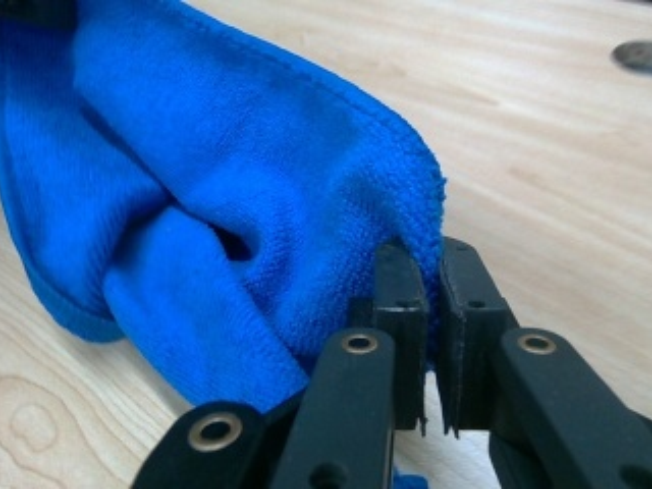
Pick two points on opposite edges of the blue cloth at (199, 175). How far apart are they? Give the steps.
Real size ≈ 13.9 cm
Opposite edges: (102, 342), (275, 46)
Size in pixels = sqrt((275 - 102)^2 + (342 - 46)^2) = 343 px
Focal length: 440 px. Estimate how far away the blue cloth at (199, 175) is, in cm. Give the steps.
Distance = focal length * real size / size in pixels = 440 * 13.9 / 343 = 17.8 cm
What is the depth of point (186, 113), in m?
0.178
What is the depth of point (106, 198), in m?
0.176
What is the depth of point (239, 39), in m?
0.172
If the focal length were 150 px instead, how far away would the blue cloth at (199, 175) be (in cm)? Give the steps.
Distance = focal length * real size / size in pixels = 150 * 13.9 / 343 = 6.1 cm
